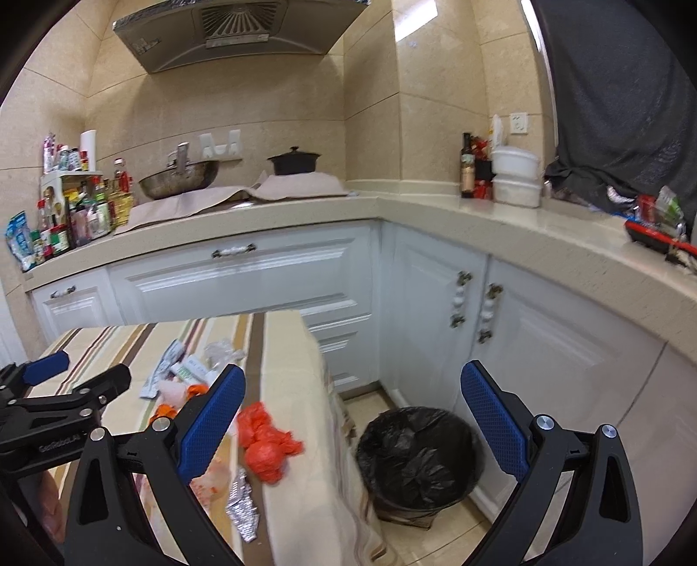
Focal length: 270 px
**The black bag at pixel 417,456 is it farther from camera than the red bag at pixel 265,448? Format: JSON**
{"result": true}

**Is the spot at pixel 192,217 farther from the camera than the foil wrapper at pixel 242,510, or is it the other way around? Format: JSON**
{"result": "spot at pixel 192,217"}

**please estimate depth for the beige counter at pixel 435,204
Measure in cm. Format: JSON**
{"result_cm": 52.8}

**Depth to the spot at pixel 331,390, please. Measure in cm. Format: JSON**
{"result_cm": 46.0}

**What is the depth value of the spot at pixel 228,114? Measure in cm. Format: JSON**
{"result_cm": 89.0}

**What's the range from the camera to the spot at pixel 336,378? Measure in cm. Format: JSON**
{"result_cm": 93.6}

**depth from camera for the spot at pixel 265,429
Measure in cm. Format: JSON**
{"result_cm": 24.2}

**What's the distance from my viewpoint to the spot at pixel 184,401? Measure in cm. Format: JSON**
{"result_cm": 29.7}

